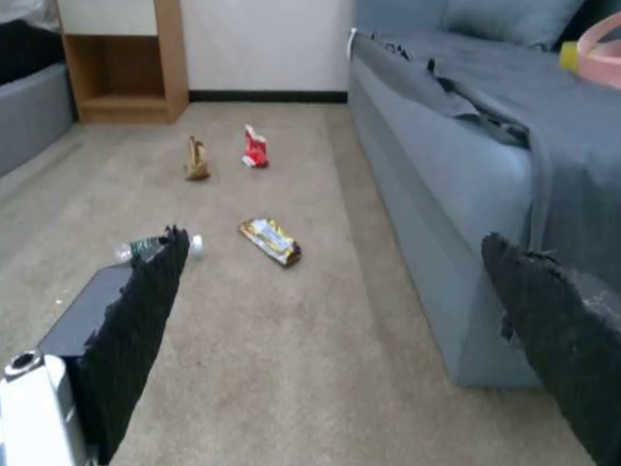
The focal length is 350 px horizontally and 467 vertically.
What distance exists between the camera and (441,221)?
0.590 m

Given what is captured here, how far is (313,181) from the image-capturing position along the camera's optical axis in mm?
1113

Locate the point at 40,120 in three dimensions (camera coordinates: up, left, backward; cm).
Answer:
(30.6, 97.7, -125.6)

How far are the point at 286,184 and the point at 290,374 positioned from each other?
609 millimetres

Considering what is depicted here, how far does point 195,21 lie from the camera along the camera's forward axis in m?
1.675

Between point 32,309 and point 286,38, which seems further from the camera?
point 286,38

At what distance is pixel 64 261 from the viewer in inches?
30.32

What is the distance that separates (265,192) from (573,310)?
3.265ft

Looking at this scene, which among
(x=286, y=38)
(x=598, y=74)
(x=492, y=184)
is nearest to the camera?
(x=492, y=184)

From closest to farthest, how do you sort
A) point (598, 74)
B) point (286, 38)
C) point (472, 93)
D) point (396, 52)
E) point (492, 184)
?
point (492, 184), point (472, 93), point (598, 74), point (396, 52), point (286, 38)

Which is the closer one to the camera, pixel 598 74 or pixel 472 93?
pixel 472 93

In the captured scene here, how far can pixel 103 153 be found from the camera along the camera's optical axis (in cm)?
126.0

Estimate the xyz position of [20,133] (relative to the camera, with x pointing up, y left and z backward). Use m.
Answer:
(0.249, 0.968, -1.155)

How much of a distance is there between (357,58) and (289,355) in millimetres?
1002

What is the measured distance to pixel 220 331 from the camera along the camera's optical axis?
0.629 m

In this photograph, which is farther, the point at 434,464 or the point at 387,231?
the point at 387,231

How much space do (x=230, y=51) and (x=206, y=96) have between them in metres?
0.215

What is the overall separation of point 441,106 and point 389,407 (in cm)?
36.5

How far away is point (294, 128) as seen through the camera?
4.986 ft

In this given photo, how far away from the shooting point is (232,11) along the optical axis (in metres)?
1.667

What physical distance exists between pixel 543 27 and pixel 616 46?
0.266 metres

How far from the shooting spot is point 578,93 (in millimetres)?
594

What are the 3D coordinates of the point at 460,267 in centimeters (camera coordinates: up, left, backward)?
(-3.8, -22.1, -52.1)
